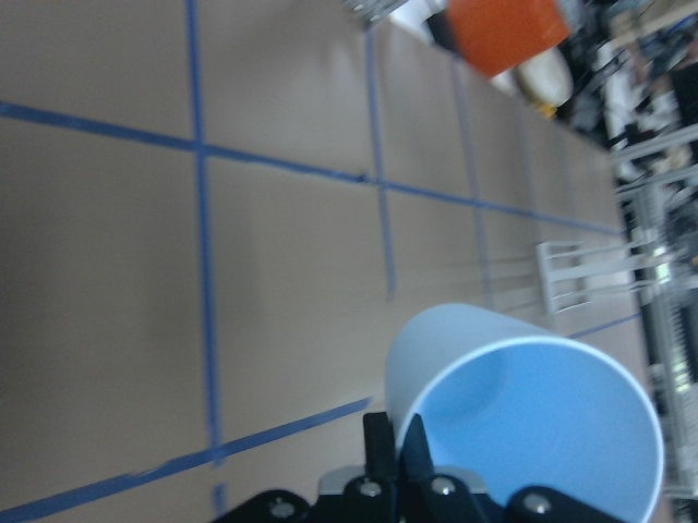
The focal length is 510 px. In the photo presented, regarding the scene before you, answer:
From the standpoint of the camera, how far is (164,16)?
42.0cm

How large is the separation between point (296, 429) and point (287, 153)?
0.26 meters

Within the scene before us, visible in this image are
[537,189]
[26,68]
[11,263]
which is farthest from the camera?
[537,189]

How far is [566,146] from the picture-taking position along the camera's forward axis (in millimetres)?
1243

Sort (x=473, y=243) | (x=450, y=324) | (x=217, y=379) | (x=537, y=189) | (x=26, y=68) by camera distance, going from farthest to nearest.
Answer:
(x=537, y=189), (x=473, y=243), (x=217, y=379), (x=26, y=68), (x=450, y=324)

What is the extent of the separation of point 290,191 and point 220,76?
0.392 ft

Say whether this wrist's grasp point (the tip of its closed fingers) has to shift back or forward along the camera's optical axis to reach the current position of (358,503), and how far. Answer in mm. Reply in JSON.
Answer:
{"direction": "back", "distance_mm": 53}

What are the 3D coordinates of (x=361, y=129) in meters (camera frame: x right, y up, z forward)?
(0.011, 0.160, 0.602)

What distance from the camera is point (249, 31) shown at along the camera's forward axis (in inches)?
19.37

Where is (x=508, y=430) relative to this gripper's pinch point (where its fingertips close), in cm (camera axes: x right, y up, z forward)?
(5.0, -0.9, 4.0)

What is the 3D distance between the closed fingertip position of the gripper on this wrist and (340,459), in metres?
0.34

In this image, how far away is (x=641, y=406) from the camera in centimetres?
15.0

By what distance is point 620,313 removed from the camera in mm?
1309

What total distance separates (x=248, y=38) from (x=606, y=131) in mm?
1338

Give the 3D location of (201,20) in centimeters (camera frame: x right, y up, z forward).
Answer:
(-13.4, 21.7, 44.9)

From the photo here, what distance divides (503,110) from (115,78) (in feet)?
2.51

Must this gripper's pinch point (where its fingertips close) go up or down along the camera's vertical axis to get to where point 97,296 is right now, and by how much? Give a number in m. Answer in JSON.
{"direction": "up", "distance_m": 0.035}

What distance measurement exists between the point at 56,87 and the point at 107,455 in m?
0.25

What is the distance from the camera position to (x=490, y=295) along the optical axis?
2.544ft

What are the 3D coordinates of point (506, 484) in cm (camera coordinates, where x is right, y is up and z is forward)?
(5.6, -8.1, 18.4)

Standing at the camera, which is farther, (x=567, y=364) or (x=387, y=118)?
(x=387, y=118)

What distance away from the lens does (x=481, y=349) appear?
0.459 ft

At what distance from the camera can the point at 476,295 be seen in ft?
2.43

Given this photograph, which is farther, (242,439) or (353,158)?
(353,158)

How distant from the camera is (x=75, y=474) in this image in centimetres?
30.6

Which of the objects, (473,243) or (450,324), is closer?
(450,324)

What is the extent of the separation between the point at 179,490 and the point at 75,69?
0.31 meters
